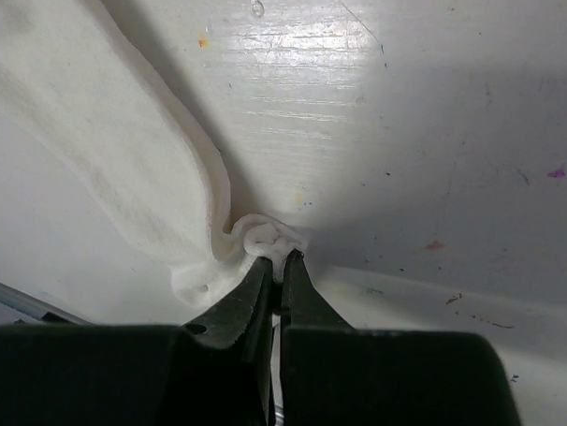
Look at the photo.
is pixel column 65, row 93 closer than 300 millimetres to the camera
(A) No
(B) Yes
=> B
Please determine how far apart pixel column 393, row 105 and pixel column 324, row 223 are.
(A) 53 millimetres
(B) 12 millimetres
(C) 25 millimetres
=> A
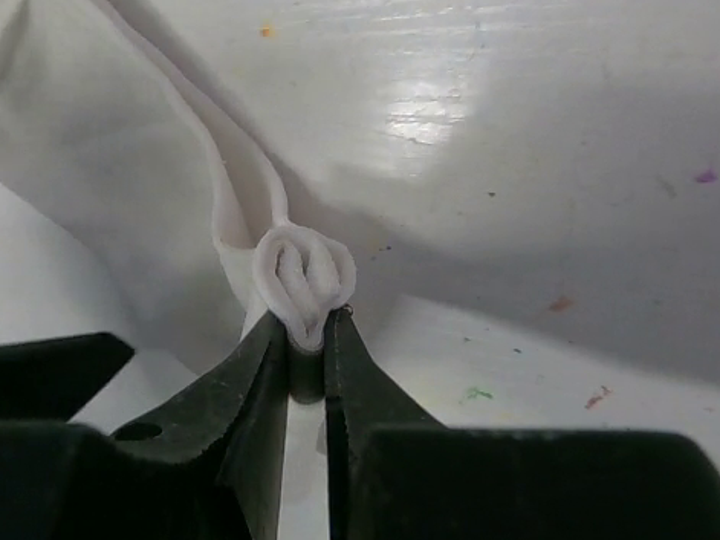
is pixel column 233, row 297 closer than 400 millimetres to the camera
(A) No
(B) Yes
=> B
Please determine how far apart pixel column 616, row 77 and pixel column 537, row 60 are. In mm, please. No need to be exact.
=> 15 millimetres
